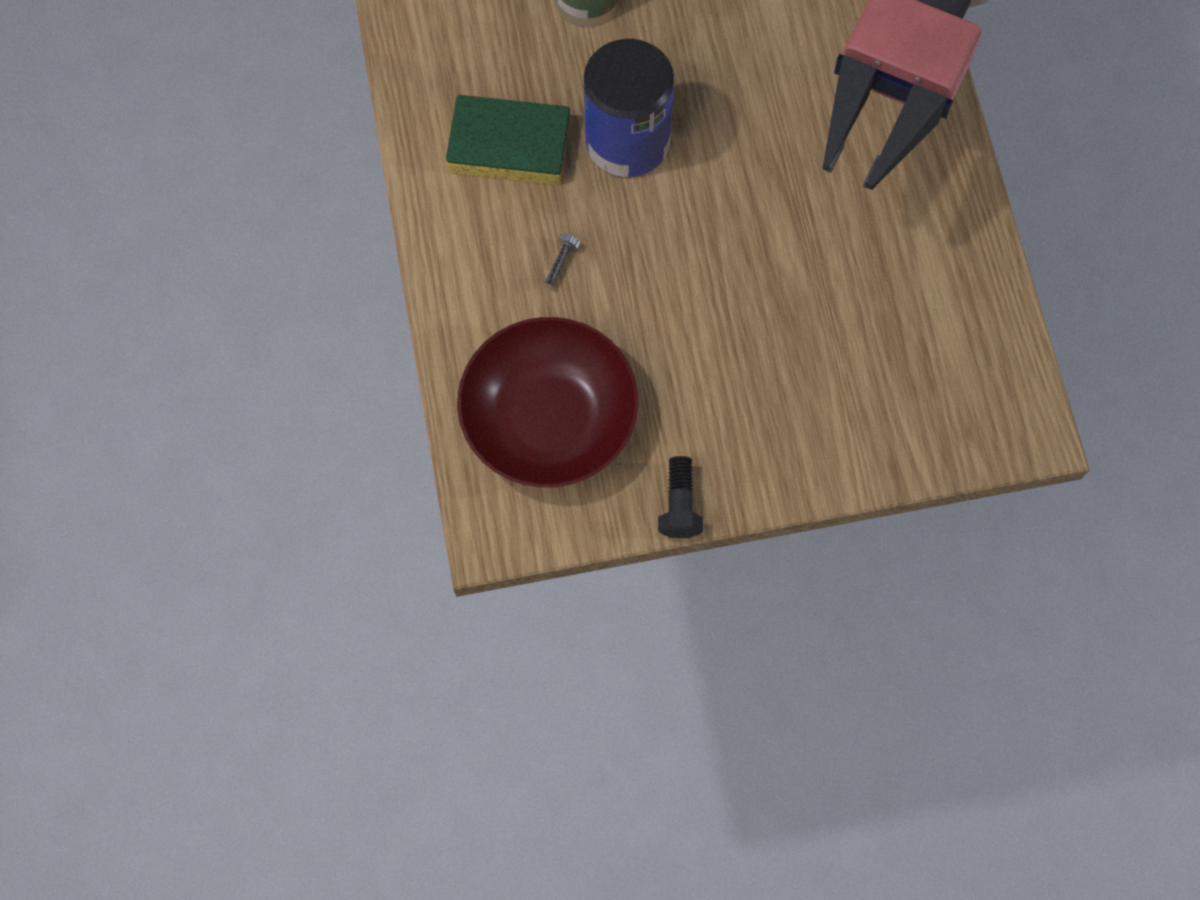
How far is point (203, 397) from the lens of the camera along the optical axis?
2.190 metres

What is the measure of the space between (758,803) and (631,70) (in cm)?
104.6

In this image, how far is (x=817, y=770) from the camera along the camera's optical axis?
2029mm

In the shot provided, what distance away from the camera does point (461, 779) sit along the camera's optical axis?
79.90 inches

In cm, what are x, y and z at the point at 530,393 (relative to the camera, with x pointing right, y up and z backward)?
(-5.8, 4.7, -133.8)

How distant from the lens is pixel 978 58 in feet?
7.683

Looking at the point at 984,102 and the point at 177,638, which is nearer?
the point at 177,638

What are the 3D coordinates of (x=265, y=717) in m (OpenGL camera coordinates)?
(-0.427, -0.341, -2.056)

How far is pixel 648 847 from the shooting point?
6.567 ft

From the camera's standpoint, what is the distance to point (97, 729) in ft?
6.735

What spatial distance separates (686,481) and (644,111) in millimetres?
301

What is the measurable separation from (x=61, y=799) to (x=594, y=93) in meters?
1.226

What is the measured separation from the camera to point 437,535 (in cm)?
212.8

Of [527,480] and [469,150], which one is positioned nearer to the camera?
[527,480]

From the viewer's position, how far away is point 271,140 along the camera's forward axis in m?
2.311

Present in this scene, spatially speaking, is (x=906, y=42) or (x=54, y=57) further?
(x=54, y=57)

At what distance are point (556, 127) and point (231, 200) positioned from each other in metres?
1.017
